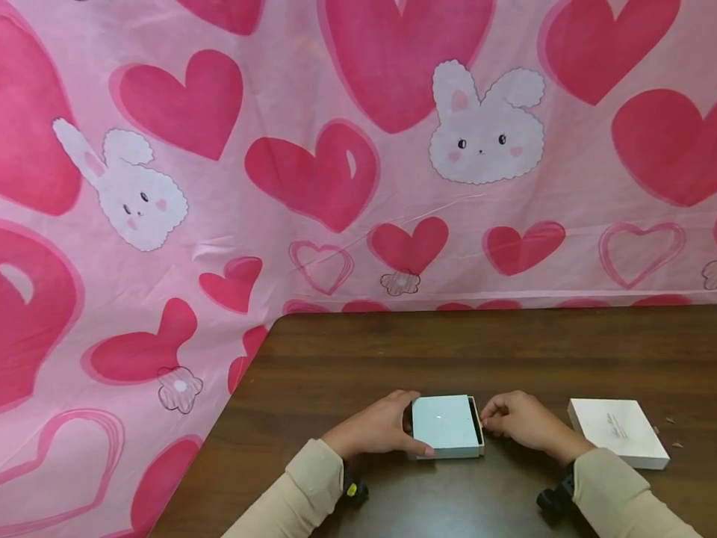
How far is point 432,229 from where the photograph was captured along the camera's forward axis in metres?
0.652

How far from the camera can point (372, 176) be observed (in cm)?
59.6

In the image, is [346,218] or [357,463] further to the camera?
[346,218]

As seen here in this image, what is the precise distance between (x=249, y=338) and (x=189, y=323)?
0.783ft

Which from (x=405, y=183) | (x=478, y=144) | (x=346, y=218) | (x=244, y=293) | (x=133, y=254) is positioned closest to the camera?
(x=133, y=254)

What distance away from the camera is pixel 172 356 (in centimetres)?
57.1

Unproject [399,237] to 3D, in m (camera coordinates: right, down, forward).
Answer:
(0.080, -0.069, 0.672)

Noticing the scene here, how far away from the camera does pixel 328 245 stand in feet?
2.368

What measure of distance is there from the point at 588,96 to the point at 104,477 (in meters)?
0.863

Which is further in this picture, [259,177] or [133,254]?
[259,177]

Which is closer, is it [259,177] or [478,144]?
[478,144]

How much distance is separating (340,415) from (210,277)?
0.370 metres

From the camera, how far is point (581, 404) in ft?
1.658

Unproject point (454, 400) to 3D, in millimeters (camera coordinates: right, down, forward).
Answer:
(155, 237, 554)

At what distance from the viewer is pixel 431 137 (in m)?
0.546

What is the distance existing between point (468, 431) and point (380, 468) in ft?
0.502

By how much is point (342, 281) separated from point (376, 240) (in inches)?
5.81

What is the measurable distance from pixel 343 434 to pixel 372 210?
0.409 m

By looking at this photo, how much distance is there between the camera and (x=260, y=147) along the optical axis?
0.590 m

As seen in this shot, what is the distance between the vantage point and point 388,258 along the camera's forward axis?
0.712 metres

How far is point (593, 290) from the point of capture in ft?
2.274

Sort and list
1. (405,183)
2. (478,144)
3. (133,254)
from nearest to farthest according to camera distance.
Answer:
(133,254) < (478,144) < (405,183)

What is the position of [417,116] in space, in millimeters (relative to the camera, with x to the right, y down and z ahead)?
(91, -262, 529)
